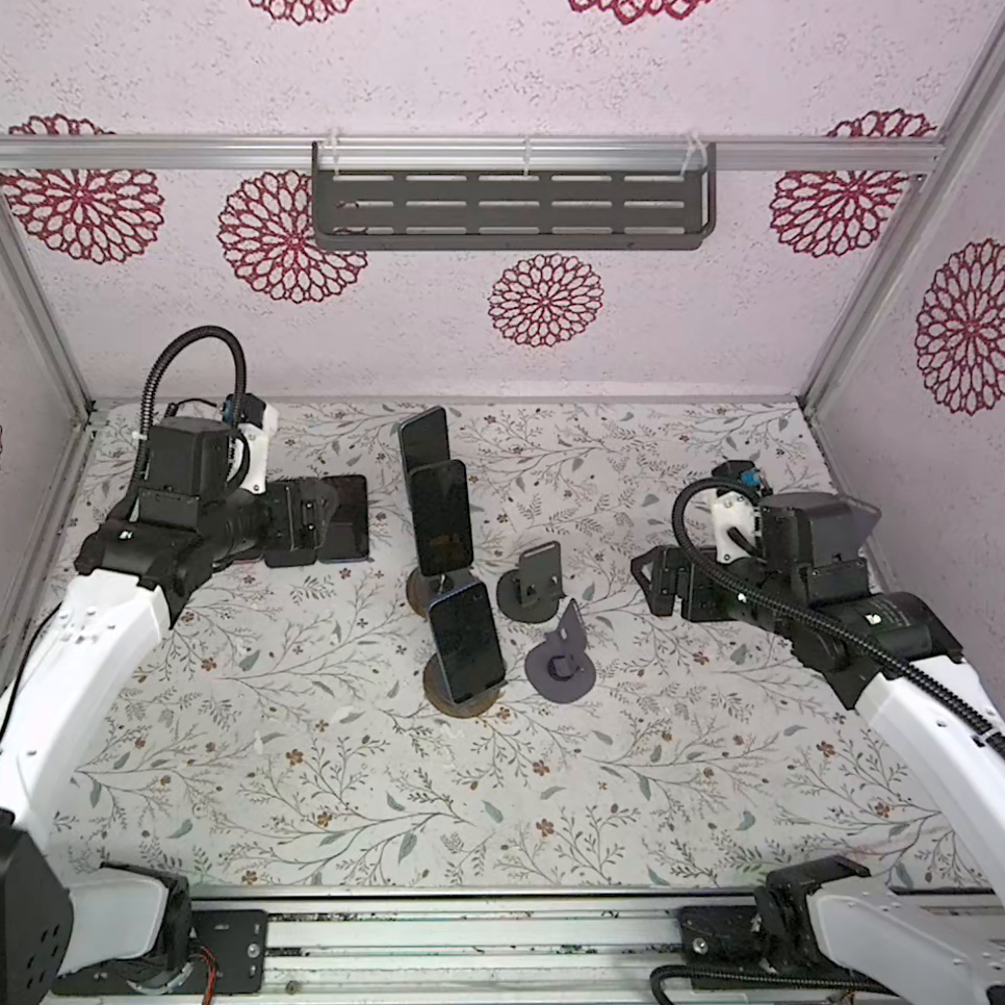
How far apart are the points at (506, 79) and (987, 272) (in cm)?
61.3
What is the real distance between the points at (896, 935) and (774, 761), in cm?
32.7
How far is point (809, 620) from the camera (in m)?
0.538
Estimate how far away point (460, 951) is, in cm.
76.8
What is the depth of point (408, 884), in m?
0.797
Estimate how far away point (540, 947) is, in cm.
77.3
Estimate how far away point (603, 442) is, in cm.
118.9
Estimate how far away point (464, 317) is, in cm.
117.4
